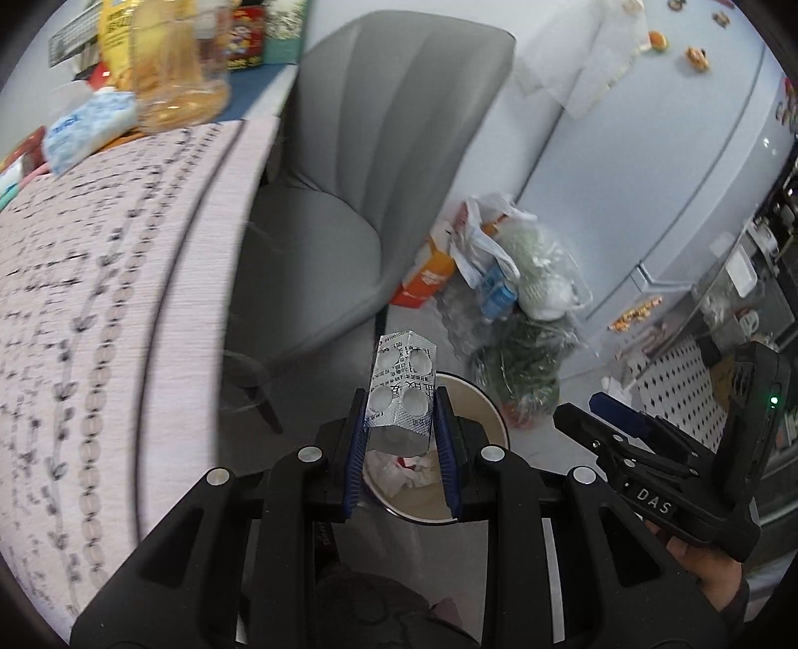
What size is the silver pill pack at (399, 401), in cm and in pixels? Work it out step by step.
Real span ≈ 5.1 cm
Edges: (395, 455), (406, 331)
Span in the image = sqrt((406 - 395)^2 + (455 - 331)^2) = 124 px
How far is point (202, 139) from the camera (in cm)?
20.8
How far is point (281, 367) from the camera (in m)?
0.448
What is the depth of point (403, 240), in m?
0.479
